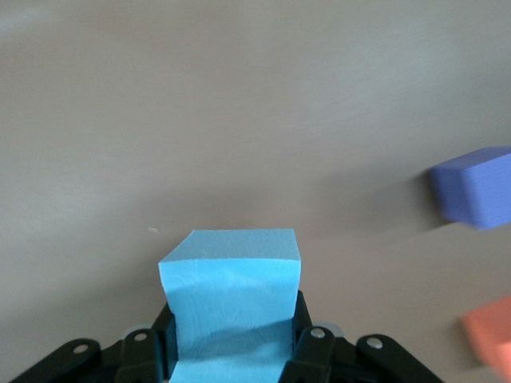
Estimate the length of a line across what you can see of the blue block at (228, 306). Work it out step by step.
Physical size ≈ 5.4 cm
Opposite edges: (169, 306), (295, 306)
Size in pixels = 295 − 169 = 126 px
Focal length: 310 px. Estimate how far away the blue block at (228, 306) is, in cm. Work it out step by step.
Distance = focal length × physical size / size in pixels = 310 × 5.4 / 126 = 13.3 cm
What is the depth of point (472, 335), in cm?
34.5
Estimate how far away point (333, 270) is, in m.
0.35
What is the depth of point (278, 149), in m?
0.33
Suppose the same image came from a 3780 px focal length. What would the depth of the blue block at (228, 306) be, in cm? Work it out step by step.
Distance = focal length × physical size / size in pixels = 3780 × 5.4 / 126 = 162.0 cm
